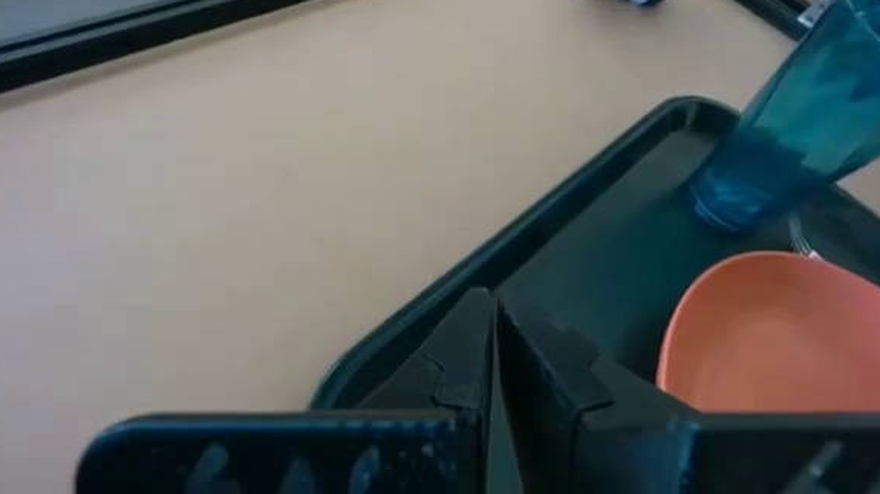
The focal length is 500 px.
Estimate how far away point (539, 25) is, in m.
0.540
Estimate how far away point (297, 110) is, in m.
0.367
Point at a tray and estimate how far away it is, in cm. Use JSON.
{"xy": [600, 256], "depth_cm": 34.8}
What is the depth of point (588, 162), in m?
0.390
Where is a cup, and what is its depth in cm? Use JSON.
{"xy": [840, 106], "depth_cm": 27.9}
